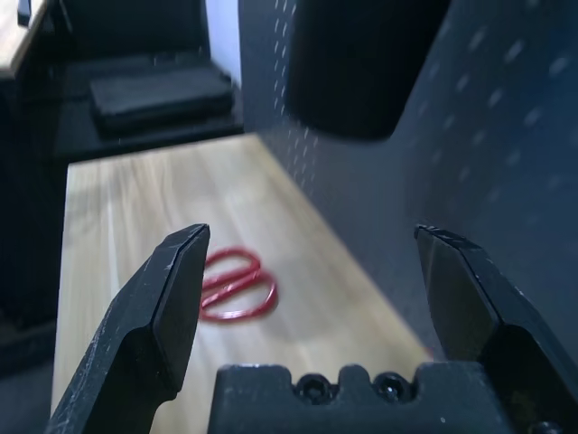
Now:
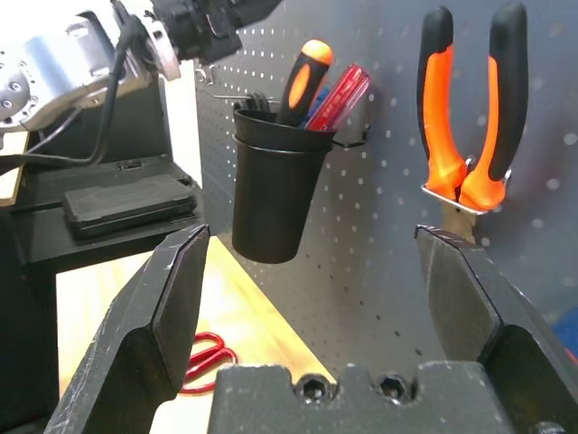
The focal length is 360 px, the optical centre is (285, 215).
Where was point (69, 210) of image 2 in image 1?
[93, 101]
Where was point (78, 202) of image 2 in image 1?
[104, 94]
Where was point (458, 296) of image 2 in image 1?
on the gripper
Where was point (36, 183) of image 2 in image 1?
[64, 75]
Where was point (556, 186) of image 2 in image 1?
out of view
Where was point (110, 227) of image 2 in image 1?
[138, 123]
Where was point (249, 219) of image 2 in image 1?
[316, 54]
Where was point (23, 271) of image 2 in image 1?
[38, 163]
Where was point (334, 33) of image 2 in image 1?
out of view
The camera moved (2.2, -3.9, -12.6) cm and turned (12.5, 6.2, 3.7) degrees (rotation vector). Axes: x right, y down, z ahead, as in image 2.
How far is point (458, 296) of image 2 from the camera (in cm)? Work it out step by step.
Same point in image 1: it moves with the camera, so can't triangulate
Depth: about 9.6 cm
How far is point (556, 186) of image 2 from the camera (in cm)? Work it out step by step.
Same point in image 1: out of view, so can't triangulate
Depth: about 19.2 cm
